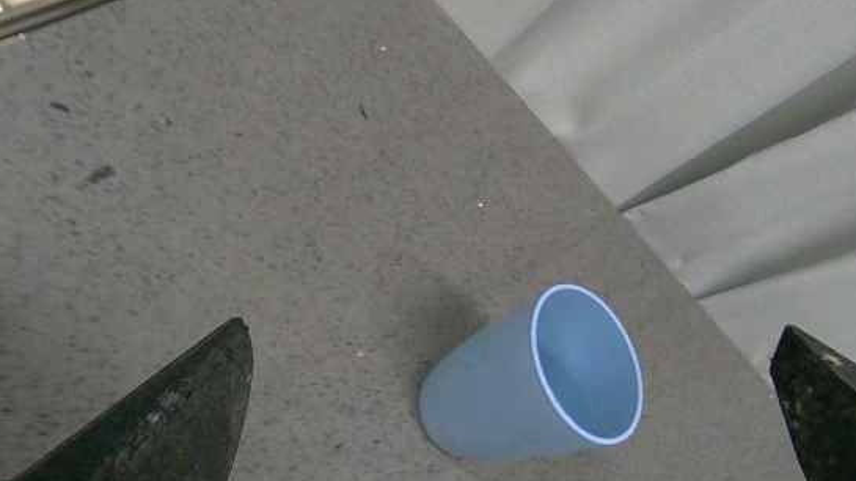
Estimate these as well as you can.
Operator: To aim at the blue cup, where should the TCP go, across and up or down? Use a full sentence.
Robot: The lateral and vertical move bringing the gripper in line with the blue cup is 0.03 meters right and 0.12 meters down.
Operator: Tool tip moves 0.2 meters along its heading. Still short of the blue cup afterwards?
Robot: No
